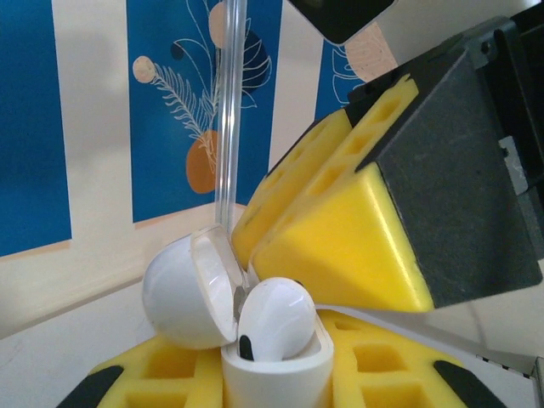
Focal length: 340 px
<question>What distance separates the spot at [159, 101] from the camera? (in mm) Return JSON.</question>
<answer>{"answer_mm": 693}</answer>
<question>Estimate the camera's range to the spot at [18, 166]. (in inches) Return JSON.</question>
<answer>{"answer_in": 20.0}</answer>
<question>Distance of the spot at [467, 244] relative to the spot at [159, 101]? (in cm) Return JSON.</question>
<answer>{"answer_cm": 71.6}</answer>
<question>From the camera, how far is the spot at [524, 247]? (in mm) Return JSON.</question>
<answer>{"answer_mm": 76}</answer>
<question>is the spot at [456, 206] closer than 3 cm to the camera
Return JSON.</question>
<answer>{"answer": false}</answer>
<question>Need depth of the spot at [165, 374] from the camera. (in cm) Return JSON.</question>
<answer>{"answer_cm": 6.8}</answer>
